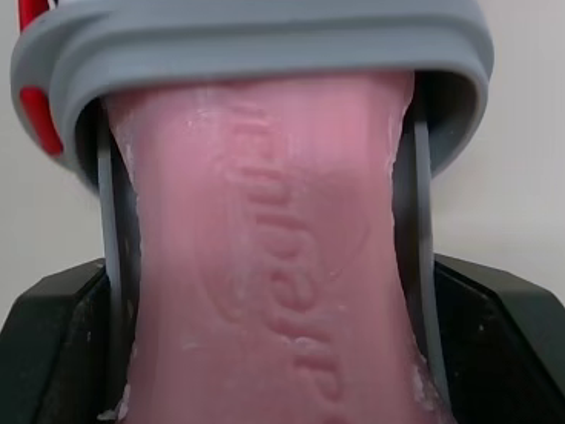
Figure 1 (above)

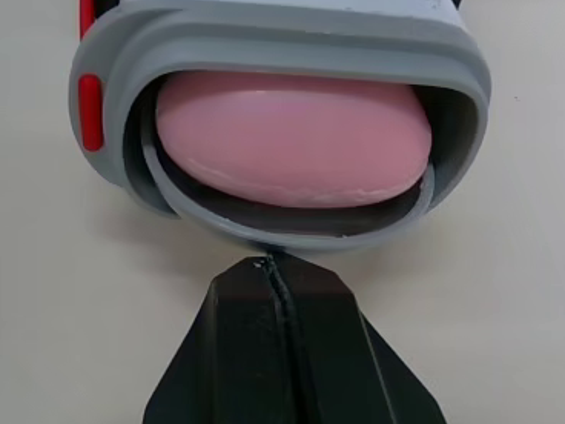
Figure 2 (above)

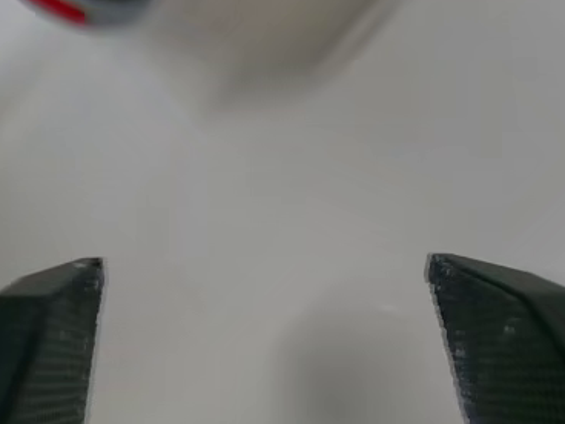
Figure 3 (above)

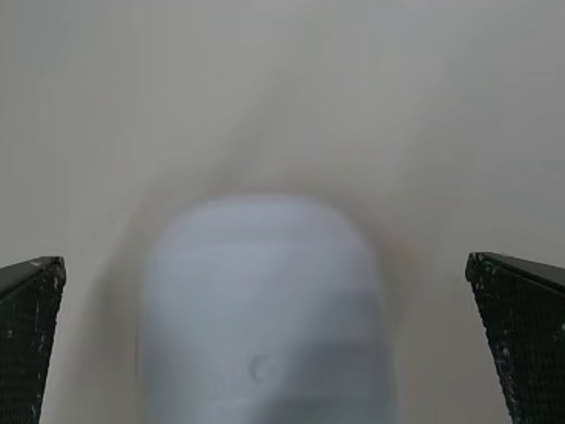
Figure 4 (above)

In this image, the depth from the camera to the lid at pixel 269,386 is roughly 0.088 metres.
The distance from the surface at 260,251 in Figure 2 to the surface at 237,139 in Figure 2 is 0.022 metres.
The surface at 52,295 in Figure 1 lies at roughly 0.077 metres from the camera.
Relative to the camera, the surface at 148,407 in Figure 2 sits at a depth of 0.063 metres.
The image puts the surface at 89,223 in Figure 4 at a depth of 0.111 metres.
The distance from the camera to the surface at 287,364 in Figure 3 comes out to 0.128 metres.
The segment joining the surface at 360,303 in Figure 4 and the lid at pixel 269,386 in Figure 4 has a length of 0.021 metres.
